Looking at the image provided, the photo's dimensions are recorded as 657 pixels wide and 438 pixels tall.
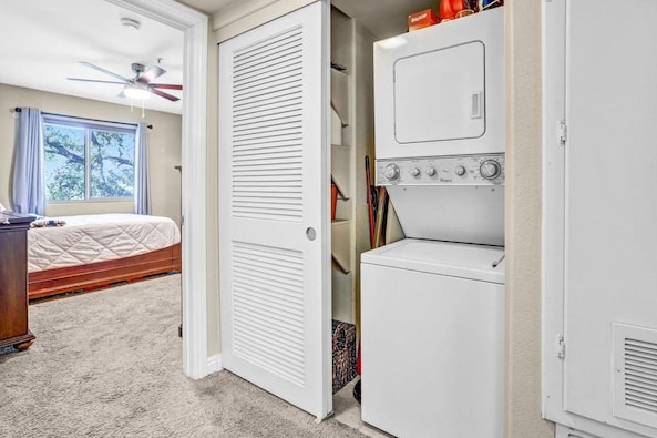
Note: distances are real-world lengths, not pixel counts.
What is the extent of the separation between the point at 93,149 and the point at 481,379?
21.7 feet

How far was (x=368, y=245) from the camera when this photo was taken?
2324mm

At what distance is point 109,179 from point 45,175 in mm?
875

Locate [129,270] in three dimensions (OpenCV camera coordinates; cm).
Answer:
(-248, 64, 464)

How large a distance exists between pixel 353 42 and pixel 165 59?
105 inches

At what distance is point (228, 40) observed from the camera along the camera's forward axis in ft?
7.48

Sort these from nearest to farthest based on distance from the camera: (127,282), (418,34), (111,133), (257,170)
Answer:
(418,34), (257,170), (127,282), (111,133)

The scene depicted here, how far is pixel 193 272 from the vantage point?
227 centimetres

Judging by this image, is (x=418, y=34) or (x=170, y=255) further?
(x=170, y=255)

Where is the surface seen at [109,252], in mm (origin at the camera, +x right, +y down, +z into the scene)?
(-2604, 395, 4419)

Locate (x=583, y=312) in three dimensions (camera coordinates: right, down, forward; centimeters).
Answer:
(76, 28, 111)

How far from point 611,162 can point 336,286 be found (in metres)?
1.56

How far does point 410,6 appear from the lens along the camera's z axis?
6.67ft

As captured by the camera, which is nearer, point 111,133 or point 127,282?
point 127,282

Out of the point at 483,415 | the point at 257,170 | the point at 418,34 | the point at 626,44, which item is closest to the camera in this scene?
the point at 626,44

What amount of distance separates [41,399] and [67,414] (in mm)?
268

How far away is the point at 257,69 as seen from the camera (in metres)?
2.12

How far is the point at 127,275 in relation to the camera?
462 centimetres

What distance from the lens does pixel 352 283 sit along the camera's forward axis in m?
2.23

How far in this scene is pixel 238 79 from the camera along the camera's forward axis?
7.29 feet

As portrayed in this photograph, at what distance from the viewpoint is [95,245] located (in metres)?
4.32

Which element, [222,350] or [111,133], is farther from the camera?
[111,133]

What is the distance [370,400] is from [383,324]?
15.5 inches
